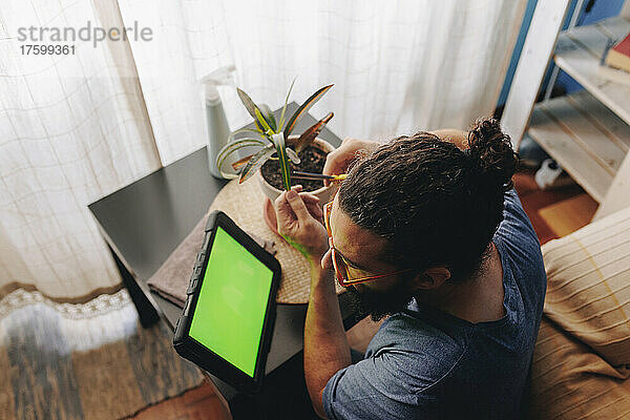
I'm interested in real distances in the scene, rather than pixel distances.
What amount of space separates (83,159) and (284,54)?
65 cm

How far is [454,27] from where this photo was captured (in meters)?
1.91

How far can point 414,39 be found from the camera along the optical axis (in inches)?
73.0

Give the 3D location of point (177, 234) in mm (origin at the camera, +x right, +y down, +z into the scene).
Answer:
(-315, 57, 1275)

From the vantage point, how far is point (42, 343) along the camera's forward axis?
1768mm

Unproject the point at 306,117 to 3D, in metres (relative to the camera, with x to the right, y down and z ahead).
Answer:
(-0.02, -0.26, 1.54)

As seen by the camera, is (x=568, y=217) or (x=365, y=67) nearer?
(x=365, y=67)

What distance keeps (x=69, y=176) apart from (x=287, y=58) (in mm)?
713

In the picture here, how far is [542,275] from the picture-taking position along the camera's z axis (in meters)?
1.03

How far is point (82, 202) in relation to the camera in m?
1.53

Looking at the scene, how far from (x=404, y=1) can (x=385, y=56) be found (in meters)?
0.19

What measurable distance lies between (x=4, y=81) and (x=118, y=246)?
1.42ft

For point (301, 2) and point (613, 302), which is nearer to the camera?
point (613, 302)

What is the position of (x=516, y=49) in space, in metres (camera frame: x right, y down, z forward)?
(0.83, -0.66, 2.29)

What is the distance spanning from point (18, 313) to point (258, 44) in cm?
115

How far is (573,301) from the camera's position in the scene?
1.18 metres

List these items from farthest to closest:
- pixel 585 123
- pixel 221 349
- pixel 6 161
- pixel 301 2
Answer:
1. pixel 585 123
2. pixel 301 2
3. pixel 6 161
4. pixel 221 349

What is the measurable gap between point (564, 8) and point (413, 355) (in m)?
1.38

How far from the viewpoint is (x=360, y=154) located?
107 centimetres

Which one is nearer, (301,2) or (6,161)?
(6,161)

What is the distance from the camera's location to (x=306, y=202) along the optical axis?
1145 millimetres

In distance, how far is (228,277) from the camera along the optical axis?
1.06 m

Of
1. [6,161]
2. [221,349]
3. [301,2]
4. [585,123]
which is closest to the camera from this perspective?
[221,349]
